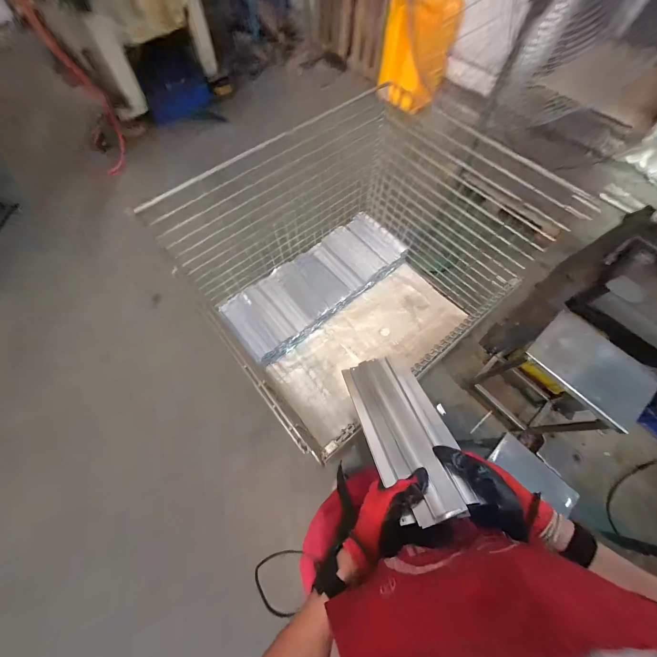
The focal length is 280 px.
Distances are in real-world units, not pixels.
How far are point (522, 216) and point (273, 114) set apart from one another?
7.220ft

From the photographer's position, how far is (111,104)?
1656mm

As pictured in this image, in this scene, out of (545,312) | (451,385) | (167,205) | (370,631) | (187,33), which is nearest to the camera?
(370,631)

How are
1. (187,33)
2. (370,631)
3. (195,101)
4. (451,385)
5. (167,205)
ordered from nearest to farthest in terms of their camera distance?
(370,631), (167,205), (451,385), (187,33), (195,101)

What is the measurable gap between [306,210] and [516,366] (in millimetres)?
1175

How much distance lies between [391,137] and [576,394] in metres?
1.08

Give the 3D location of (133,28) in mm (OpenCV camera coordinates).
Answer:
(-1066, -1641, 1516)

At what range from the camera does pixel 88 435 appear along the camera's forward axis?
71.94 inches

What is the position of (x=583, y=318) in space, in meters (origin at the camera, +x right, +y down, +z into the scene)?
(0.909, -0.035, 0.986)

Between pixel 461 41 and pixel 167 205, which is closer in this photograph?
pixel 167 205

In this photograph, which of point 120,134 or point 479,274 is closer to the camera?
point 479,274

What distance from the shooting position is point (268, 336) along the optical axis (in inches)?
48.53

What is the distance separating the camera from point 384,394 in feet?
1.79

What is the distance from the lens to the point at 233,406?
4.425ft

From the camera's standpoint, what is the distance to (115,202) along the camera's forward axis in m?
2.04

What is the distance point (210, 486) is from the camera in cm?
116.3

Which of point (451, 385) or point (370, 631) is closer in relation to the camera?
point (370, 631)

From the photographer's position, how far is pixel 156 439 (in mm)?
1094

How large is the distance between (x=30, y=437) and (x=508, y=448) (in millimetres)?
2257

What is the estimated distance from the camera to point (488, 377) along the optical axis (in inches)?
51.56

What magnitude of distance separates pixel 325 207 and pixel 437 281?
2.142ft

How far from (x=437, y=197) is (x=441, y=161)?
0.14 m

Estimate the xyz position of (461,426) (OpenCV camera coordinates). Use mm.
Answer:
(614, 452, 1277)
